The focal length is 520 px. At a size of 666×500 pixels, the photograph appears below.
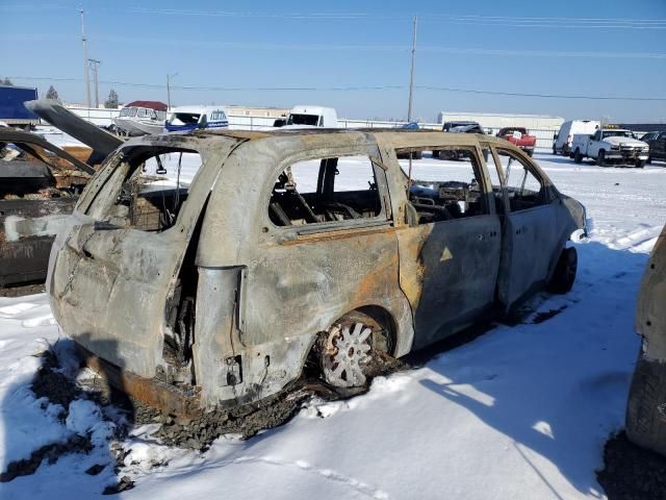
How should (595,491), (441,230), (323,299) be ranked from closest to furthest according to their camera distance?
1. (595,491)
2. (323,299)
3. (441,230)

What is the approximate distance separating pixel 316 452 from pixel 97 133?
4451mm

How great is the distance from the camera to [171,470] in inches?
107

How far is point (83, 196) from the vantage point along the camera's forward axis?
11.9 ft

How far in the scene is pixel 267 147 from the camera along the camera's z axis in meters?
3.05

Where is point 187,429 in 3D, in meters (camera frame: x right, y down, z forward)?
(-0.87, 1.07, 3.11)

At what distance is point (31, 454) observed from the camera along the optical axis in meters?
2.79

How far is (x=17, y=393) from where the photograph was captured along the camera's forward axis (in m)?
3.28

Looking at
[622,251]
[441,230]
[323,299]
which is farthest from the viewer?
[622,251]

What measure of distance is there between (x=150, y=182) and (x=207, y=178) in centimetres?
410

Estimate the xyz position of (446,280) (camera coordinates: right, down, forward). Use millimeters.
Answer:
(857, 231, 3908)

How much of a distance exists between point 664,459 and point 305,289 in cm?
217

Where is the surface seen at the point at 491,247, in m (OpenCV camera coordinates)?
(1.31, -0.02, 4.28)

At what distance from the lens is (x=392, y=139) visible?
373 cm

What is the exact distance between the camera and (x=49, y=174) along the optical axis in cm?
593

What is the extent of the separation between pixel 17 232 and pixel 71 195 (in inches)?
37.3

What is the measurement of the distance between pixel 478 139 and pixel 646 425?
2.61 m

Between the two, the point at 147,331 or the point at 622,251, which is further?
the point at 622,251

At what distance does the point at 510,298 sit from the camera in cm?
455

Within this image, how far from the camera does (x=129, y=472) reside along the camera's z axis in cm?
270

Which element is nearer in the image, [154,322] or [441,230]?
[154,322]

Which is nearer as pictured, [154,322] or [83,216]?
[154,322]

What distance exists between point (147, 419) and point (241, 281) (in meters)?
1.20
